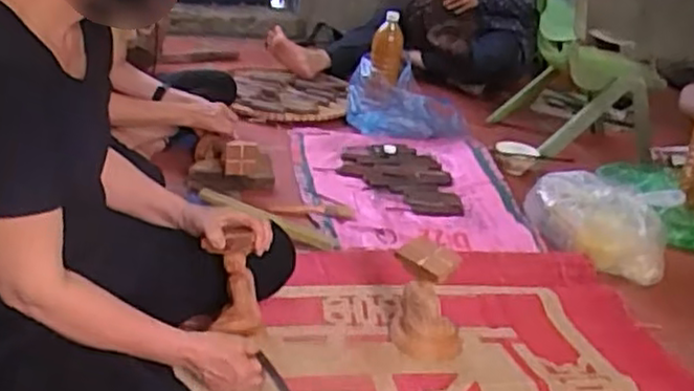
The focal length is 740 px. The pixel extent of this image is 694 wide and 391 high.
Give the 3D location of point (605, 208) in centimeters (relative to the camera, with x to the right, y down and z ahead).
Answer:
(50.9, 2.0, 156.2)

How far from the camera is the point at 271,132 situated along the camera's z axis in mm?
1983

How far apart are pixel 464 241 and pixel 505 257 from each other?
0.354 ft

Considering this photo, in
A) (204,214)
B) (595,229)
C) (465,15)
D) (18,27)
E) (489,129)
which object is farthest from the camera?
(465,15)

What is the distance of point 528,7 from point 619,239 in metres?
1.272

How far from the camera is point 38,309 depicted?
0.852m

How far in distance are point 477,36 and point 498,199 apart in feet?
2.837

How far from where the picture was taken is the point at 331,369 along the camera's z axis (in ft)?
3.831

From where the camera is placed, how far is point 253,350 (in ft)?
3.407

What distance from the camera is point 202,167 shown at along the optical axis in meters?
1.624

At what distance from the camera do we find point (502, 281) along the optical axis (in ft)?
4.868

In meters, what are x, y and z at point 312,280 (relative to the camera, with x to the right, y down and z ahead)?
(-0.067, 0.155, 1.394)

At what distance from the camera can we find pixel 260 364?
3.347 ft

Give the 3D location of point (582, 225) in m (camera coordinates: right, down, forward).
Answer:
(0.465, 0.056, 1.565)

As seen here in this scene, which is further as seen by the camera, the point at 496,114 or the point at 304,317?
the point at 496,114

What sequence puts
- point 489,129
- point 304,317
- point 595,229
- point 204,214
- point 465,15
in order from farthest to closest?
point 465,15 > point 489,129 > point 595,229 > point 304,317 > point 204,214

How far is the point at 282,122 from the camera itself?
2.024m

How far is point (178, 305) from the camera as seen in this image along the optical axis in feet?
3.796

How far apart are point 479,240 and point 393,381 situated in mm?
521

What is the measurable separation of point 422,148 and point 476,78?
67.6 centimetres

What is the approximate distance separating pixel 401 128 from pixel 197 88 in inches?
22.90

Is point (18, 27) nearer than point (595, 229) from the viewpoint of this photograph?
Yes

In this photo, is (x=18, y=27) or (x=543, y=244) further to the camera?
(x=543, y=244)
